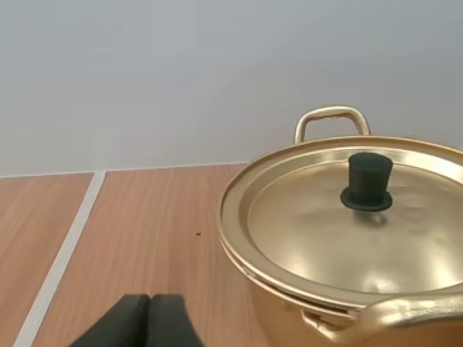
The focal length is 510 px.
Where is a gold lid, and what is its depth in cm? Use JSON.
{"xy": [462, 227], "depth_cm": 25.5}
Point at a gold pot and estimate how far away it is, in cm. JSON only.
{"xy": [379, 249], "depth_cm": 24.5}
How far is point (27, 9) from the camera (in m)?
0.432
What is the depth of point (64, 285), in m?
0.360
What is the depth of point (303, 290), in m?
0.227
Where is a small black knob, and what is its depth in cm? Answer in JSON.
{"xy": [370, 168], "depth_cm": 26.2}
